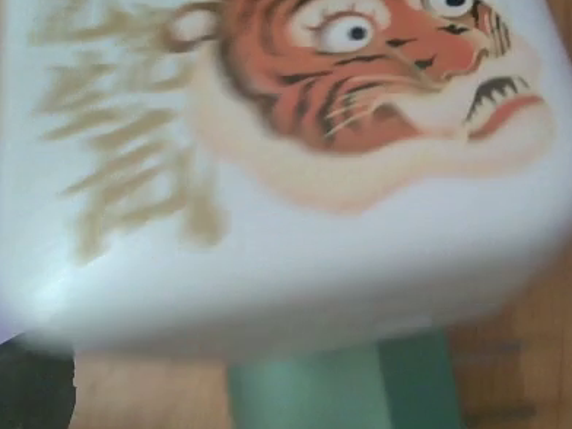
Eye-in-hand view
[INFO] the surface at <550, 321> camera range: 0.128 m.
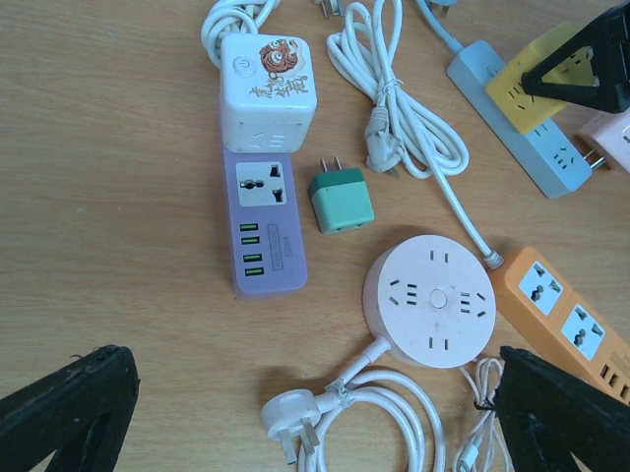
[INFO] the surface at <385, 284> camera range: 0.282 m.
